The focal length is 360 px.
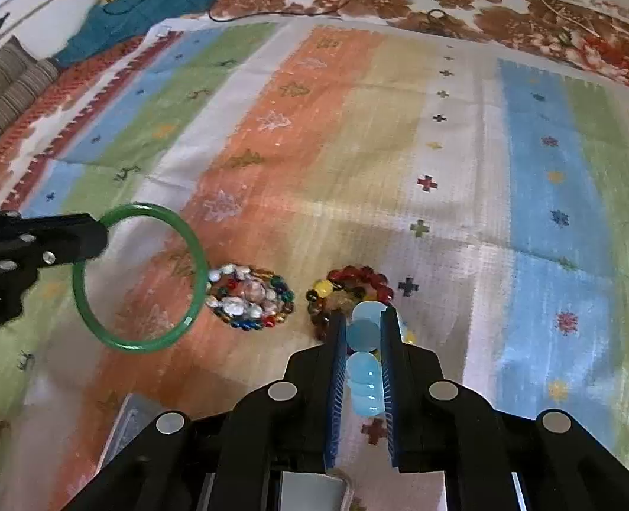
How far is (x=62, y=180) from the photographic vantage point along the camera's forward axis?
1.329ft

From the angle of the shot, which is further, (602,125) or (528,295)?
(602,125)

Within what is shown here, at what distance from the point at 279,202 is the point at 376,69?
0.873ft

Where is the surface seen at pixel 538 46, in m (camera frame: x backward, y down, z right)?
(-0.495, -0.389, 0.401)

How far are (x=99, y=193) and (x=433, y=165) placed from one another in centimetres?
38.1

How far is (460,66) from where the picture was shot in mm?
457

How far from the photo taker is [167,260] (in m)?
0.318

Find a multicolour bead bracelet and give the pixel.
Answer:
(249, 302)

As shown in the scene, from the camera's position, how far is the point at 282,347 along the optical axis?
0.882 feet

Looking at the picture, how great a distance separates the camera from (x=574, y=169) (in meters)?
0.331

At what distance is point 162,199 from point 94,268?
103 millimetres

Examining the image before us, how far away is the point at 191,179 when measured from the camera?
37.2cm

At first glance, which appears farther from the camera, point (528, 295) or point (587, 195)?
point (587, 195)

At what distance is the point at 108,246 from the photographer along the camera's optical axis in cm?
33.4

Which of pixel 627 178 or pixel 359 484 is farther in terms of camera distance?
pixel 627 178

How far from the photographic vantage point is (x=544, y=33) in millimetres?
501

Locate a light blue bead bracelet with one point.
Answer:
(363, 370)

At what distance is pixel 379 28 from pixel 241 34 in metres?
0.247

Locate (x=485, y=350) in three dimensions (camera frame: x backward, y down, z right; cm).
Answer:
(-24.3, 7.3, 12.5)
